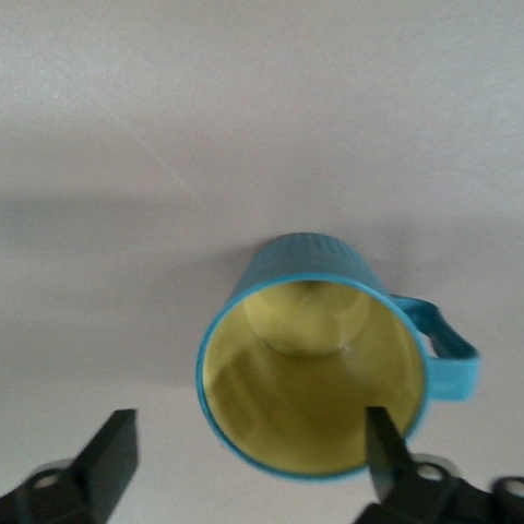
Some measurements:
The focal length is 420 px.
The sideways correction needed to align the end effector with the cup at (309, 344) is 2.9 cm right.
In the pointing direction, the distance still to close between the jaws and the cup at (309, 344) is 7.3 cm.
